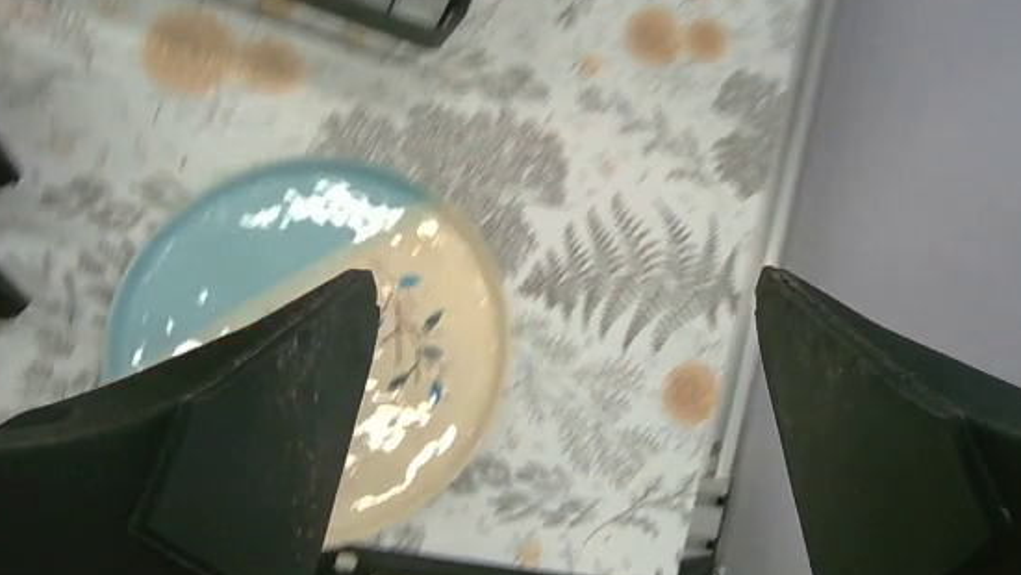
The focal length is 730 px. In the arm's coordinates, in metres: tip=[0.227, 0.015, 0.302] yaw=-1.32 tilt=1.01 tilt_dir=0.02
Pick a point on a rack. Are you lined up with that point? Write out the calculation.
Rack: at (417, 0)
Going straight down, the gripper lands at: (399, 268)
Offset right in the image ≈ 0.006 m
Offset up in the image ≈ 0.158 m
Image right, in the arm's axes = (cos(yaw), sin(yaw)) = (cos(-1.32), sin(-1.32)) = (0.248, -0.969)
Image up, in the arm's axes = (-sin(yaw), cos(yaw)) = (0.969, 0.248)
Move = offset right × image right + offset up × image up = 0.006 × (0.248, -0.969) + 0.158 × (0.969, 0.248) = (0.155, 0.033) m
New position = tip + move = (0.227, 0.015) + (0.155, 0.033) = (0.382, 0.048) m
Length of the move = √(0.155² + 0.033²) = 0.158 m
Lined up (within 0.02 m)? 0.158 ≥ 0.02, so no
